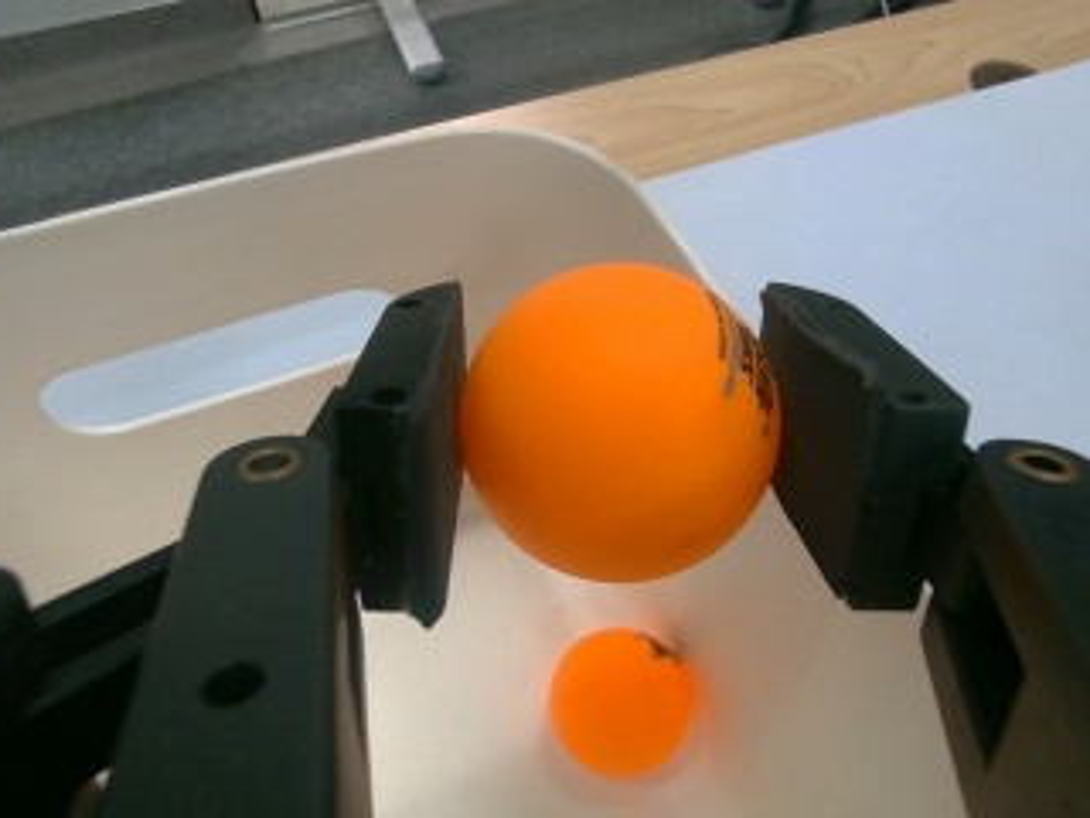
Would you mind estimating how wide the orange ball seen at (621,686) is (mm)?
41 mm

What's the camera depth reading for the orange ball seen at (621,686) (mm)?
213 mm

